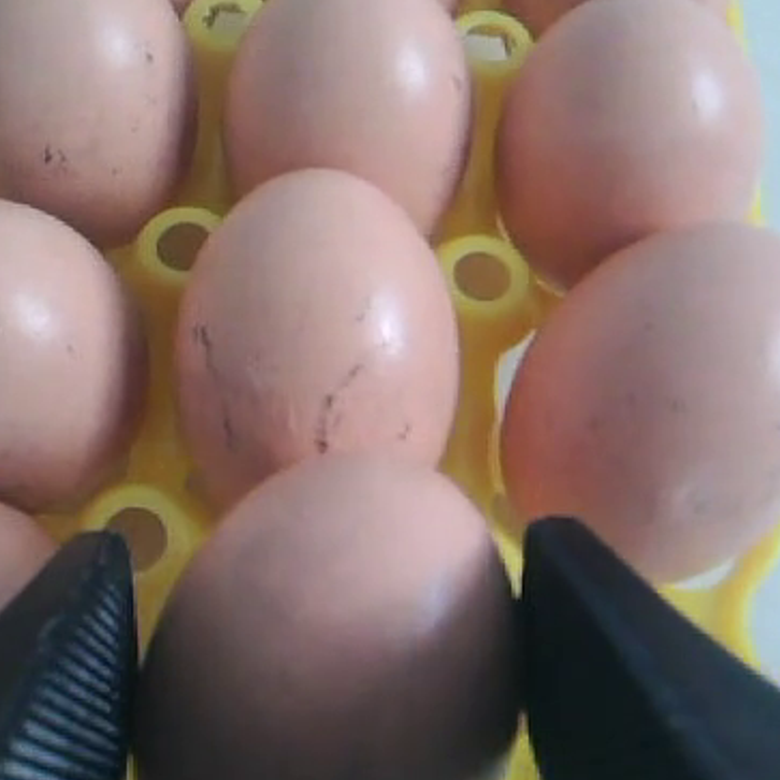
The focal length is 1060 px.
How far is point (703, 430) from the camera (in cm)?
13.9
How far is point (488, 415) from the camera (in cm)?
16.5
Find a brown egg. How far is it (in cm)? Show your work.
Position in the image: (327, 695)
Opposite edges: (147, 660), (516, 660)
Apparent size = 516 - 147 = 369 px
Actual size ≈ 3.7 cm
Depth = focal length · actual size / apparent size = 1060 · 3.7 / 369 = 10.6 cm
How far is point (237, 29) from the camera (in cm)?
18.5
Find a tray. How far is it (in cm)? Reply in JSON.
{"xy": [172, 246], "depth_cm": 17.2}
